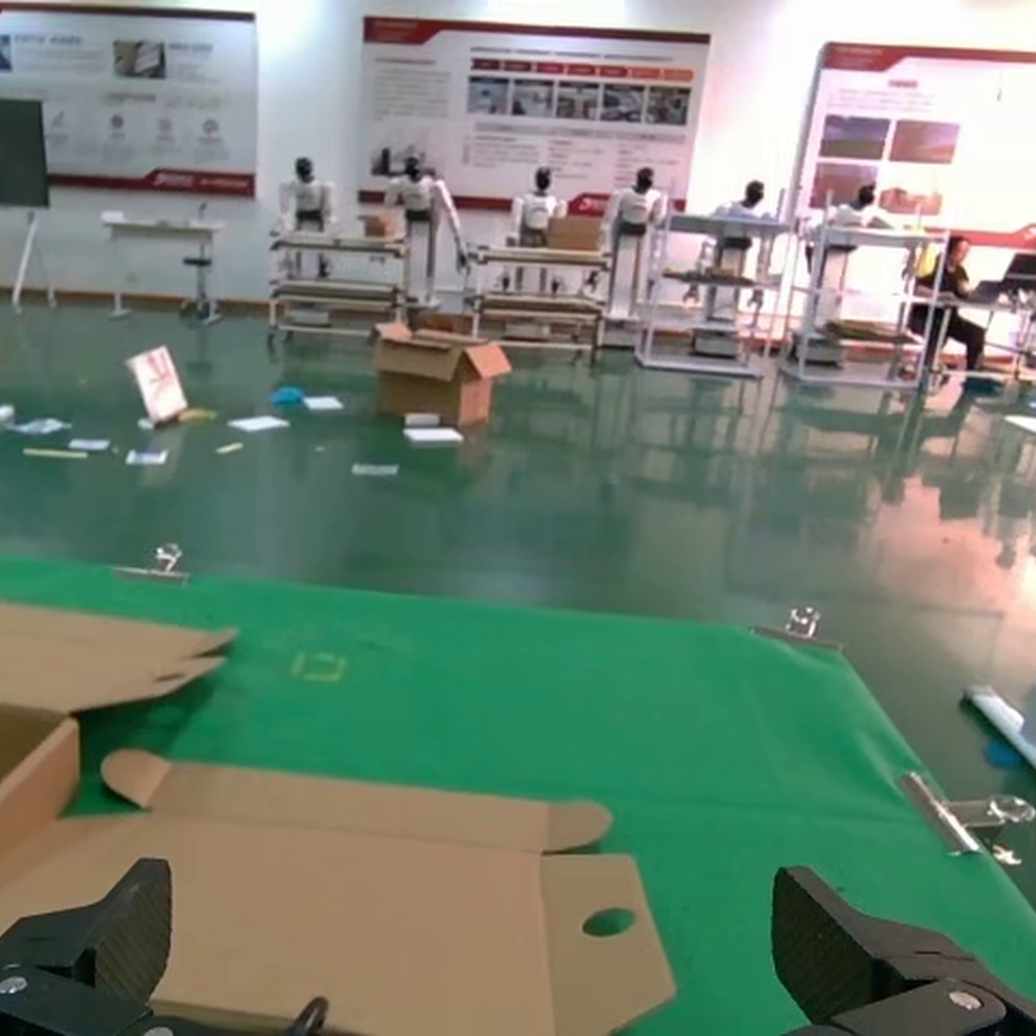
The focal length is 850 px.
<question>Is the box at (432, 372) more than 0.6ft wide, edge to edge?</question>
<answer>Yes.</answer>
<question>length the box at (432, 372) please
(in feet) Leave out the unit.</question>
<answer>2</answer>
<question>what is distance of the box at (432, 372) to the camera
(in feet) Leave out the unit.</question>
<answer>14</answer>
